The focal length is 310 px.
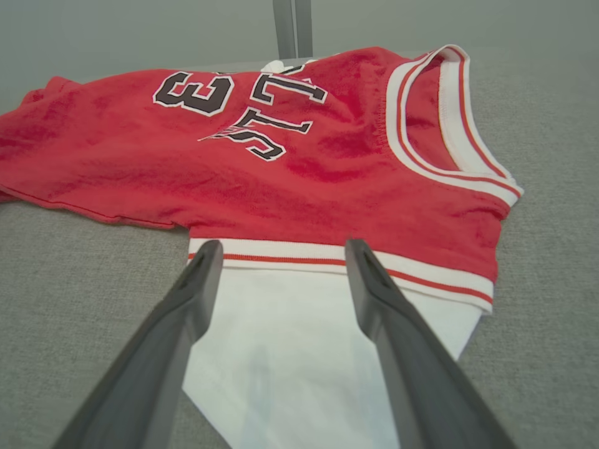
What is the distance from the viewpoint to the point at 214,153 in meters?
0.211

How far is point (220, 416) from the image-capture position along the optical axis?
0.138 m

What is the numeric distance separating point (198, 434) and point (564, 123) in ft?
1.099

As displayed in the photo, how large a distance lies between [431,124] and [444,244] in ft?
0.369

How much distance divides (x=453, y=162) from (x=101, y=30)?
0.786m

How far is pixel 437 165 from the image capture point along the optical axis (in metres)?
0.219

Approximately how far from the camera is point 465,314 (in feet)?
0.506

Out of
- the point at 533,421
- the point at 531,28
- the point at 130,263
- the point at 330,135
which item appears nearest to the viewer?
the point at 533,421

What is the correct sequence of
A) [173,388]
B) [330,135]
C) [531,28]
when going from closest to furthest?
[173,388] → [330,135] → [531,28]

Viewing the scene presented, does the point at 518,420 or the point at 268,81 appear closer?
the point at 518,420

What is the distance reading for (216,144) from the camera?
221 millimetres

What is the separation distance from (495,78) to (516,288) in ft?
0.783

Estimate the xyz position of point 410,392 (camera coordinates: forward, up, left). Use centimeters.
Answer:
(6.3, -3.4, -2.2)

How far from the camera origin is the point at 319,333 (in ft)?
0.508

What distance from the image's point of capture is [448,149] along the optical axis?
0.756 feet

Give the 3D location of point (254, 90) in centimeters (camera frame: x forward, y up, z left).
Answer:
(24.8, 11.0, 3.7)

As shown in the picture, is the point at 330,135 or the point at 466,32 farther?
the point at 466,32

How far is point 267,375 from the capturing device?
5.75 inches

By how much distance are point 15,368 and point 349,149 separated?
0.811 ft

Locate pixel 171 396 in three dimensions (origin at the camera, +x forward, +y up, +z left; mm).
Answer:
(63, -37, 27)

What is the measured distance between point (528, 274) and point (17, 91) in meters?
0.615

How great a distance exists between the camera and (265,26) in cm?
62.7

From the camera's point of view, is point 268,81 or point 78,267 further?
point 268,81
